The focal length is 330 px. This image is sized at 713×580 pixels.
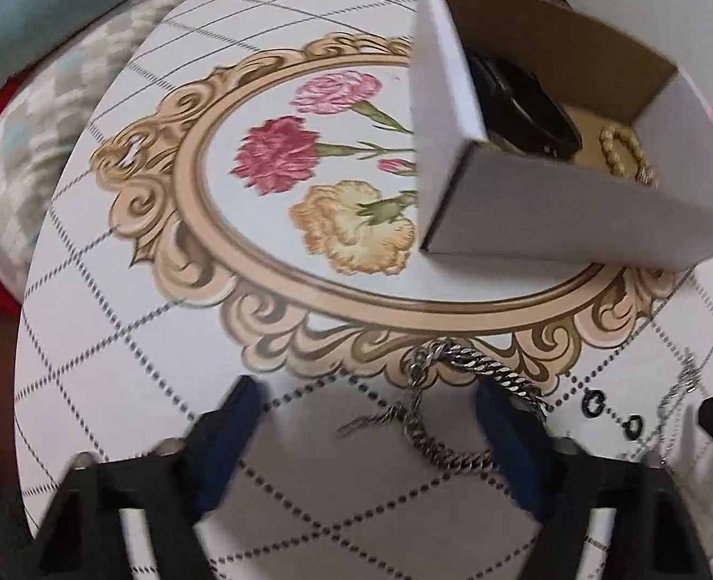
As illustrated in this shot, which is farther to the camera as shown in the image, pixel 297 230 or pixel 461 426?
pixel 297 230

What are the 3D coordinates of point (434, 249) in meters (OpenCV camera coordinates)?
(0.031, -0.016, 0.131)

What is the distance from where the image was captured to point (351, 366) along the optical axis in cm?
12.4

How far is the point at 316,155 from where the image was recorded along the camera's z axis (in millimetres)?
148

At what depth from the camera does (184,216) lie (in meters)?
0.141

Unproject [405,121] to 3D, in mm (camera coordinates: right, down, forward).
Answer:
(24, -86, 154)

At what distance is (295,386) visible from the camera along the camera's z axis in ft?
0.401

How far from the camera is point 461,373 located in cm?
12.3

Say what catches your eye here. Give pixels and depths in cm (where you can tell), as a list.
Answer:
- bench (146, 300): 13.1 cm
- heavy silver curb chain (450, 408)
- open white cardboard box (553, 202): 8.7 cm

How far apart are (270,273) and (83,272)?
0.112m

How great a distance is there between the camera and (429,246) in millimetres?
129

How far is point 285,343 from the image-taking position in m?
0.127

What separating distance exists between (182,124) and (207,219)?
2.85 inches

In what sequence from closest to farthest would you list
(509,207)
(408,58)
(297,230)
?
(509,207), (297,230), (408,58)

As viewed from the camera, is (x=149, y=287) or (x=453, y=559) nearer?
(x=453, y=559)

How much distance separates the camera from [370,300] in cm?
13.1

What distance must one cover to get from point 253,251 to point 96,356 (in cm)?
9.7

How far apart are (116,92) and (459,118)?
0.841 ft
